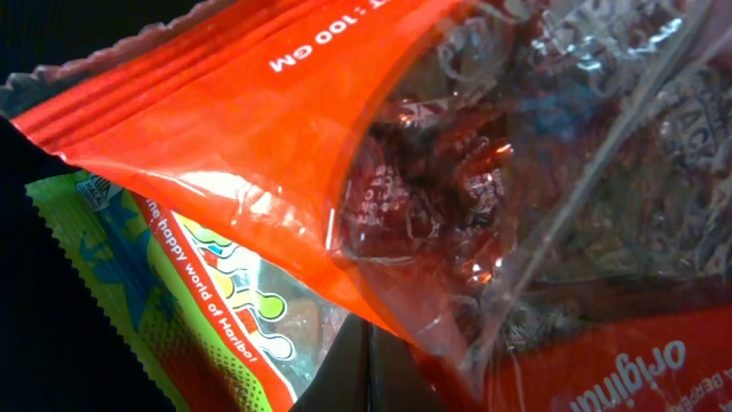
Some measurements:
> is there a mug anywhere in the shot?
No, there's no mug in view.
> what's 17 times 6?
102
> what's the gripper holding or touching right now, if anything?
Can't tell for sure; a dark pointed shape at the bottom edge is close to the packaging, but no clear grip shows.
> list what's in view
red-orange packet with clear window, green-yellow Haribo packet
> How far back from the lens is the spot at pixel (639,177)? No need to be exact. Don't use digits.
One hundred eighteen millimetres
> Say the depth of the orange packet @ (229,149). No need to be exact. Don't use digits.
Eighty-four millimetres
